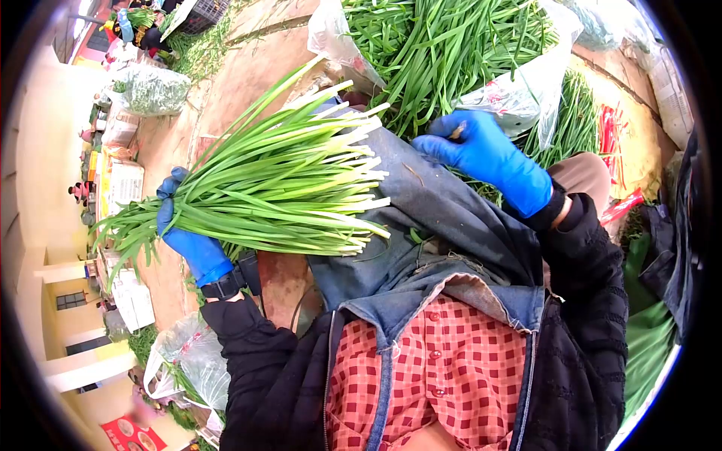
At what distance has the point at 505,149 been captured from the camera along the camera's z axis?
189mm

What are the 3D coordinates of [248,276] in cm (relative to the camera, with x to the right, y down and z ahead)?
(-16.2, 9.7, 31.4)

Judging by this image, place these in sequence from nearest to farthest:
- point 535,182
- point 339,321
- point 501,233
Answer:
point 535,182 → point 339,321 → point 501,233

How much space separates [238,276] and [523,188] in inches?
15.13

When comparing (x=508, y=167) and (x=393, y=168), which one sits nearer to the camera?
(x=508, y=167)

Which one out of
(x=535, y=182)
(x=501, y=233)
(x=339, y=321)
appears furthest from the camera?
(x=501, y=233)

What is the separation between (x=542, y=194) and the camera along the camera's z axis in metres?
0.178

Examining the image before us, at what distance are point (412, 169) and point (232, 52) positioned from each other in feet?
4.267

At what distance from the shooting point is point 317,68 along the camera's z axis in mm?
770

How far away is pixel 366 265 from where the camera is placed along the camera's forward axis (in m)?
0.321

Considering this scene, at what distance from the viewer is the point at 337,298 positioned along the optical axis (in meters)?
0.348

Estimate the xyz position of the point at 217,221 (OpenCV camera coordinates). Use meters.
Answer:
(-0.153, 0.010, 0.225)

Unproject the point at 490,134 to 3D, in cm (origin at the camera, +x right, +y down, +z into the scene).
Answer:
(13.1, -7.6, 18.8)

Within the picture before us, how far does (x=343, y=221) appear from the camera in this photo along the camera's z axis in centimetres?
24.4

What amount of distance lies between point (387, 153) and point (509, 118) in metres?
0.322

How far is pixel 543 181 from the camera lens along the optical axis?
176 millimetres

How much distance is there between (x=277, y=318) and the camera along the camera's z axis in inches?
18.28

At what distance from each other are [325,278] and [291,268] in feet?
0.422

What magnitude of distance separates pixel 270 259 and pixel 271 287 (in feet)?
0.215

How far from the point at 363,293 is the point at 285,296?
0.224m

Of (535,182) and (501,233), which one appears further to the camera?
(501,233)

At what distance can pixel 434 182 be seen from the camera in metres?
0.364
